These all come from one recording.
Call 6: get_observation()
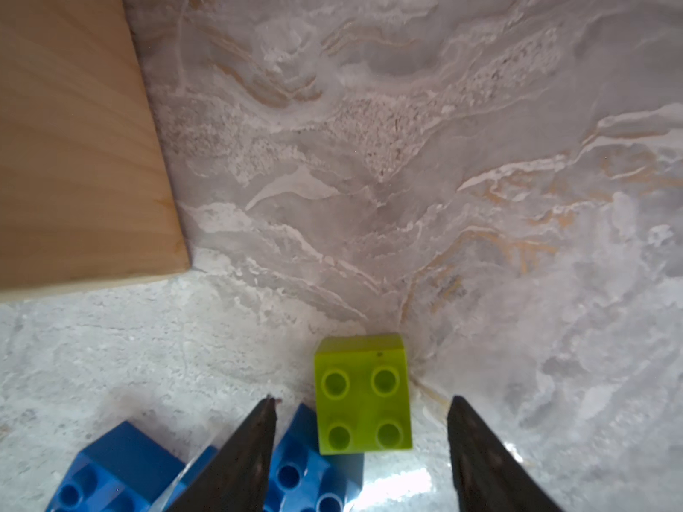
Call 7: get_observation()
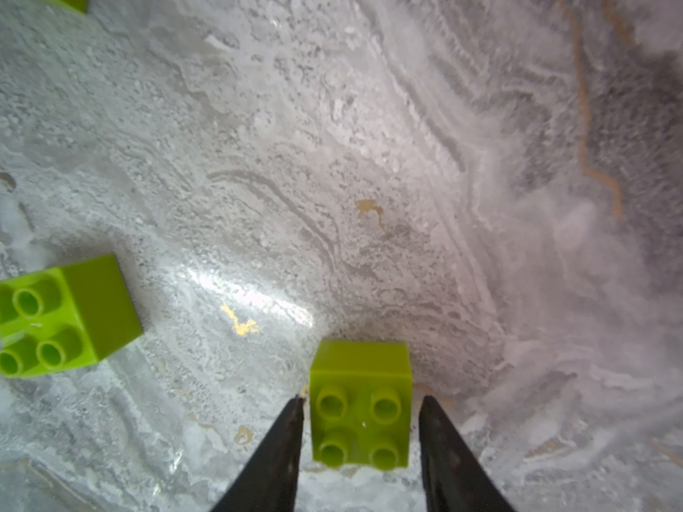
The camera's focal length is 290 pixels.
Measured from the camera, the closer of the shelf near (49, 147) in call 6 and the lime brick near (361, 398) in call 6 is the shelf.
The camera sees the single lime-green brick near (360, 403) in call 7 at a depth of 0.09 meters.
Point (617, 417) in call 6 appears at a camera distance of 0.11 meters.
